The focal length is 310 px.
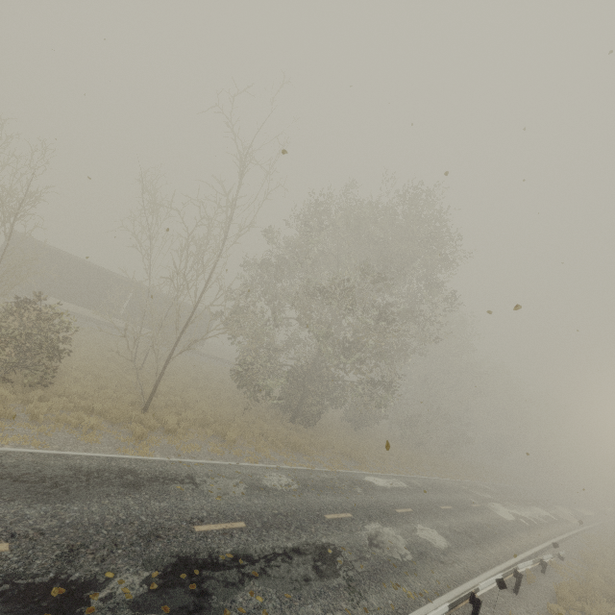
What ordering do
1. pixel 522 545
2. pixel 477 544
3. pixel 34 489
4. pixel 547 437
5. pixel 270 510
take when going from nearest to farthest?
pixel 34 489 → pixel 270 510 → pixel 477 544 → pixel 522 545 → pixel 547 437

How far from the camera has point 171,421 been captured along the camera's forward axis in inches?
527

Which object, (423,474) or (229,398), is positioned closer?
(229,398)

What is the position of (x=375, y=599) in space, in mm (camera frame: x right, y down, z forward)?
(1732, 7454, 7859)

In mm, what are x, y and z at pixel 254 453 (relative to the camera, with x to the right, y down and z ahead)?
(-2549, 6957, 14695)

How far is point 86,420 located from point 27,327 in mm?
4711

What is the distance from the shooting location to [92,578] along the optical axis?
534 centimetres

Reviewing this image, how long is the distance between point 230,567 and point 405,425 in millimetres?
31173

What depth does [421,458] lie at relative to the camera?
30766 millimetres

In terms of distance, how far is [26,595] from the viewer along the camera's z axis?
15.4 feet

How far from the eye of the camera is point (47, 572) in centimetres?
514

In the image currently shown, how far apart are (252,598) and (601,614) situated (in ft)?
48.4

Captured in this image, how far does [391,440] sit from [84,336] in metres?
30.8

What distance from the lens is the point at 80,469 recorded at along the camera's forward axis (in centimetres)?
812

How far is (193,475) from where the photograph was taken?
1012cm

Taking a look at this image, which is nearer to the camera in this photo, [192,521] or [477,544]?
[192,521]

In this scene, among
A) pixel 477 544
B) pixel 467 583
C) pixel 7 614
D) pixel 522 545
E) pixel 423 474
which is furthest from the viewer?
pixel 423 474

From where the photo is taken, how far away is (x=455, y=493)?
21891 mm

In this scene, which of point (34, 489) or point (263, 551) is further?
point (263, 551)

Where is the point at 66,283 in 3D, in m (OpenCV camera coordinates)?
(-20.35, -1.99, 26.00)

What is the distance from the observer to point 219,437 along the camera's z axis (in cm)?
1491
